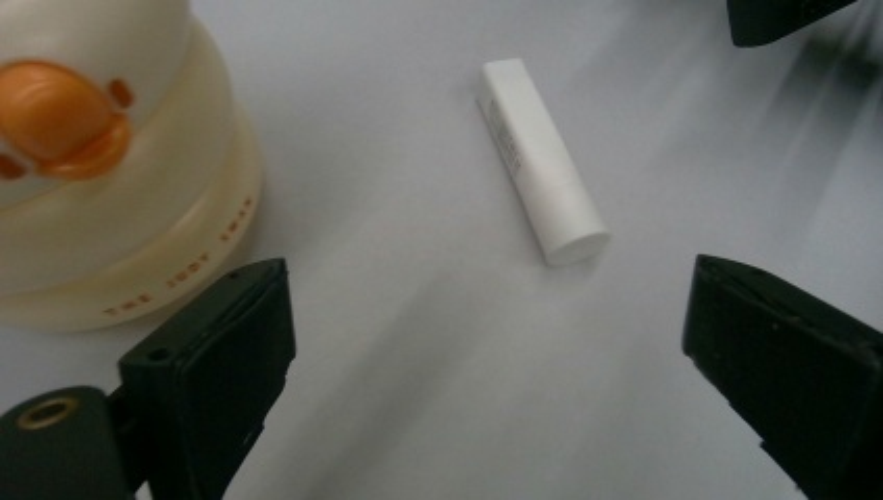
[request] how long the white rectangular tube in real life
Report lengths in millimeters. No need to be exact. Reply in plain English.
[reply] Physically, the white rectangular tube is about 90 mm in length.
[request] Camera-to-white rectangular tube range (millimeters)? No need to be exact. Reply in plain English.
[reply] The image puts the white rectangular tube at a depth of 158 mm.
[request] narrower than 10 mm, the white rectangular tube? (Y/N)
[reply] N
